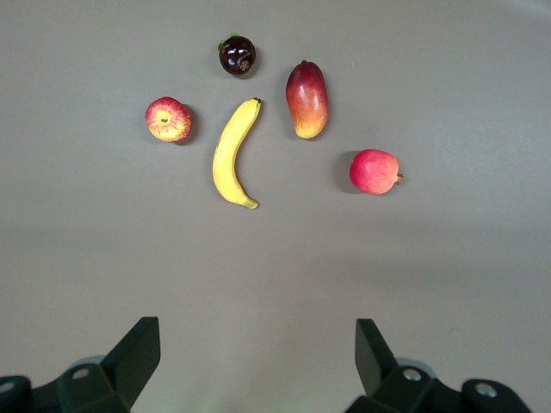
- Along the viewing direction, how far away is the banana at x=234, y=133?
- ~56.8 cm
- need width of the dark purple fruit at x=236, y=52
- ~5.9 cm
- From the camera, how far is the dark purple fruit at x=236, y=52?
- ~53.5 cm
